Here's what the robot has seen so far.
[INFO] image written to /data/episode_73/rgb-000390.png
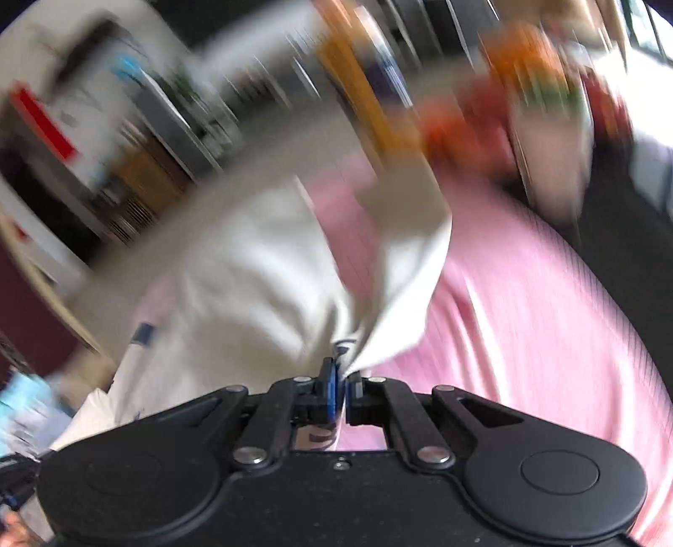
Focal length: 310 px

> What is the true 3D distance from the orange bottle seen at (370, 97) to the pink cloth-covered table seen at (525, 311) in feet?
0.9 ft
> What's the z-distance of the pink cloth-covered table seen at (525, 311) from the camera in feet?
0.8 ft
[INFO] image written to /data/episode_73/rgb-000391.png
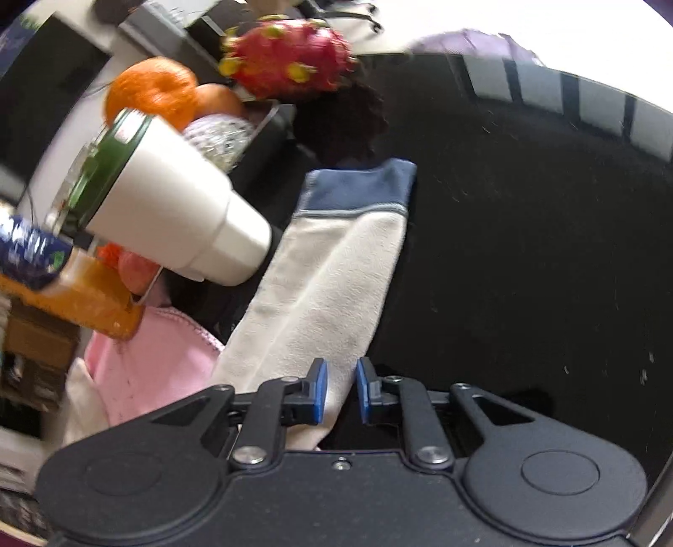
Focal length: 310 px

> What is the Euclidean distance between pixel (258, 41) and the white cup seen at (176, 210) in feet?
0.7 ft
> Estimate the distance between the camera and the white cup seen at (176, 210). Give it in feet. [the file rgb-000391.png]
0.5 ft
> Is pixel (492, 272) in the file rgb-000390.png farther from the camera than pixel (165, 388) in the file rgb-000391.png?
yes
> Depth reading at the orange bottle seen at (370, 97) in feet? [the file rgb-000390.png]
1.0 ft
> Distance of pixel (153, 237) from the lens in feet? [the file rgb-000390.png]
6.8 ft
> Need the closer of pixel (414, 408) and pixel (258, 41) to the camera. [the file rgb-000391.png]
pixel (414, 408)
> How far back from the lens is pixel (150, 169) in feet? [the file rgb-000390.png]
5.9 ft
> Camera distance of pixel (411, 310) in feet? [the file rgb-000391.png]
0.5 ft
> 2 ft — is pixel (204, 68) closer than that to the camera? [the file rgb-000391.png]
no
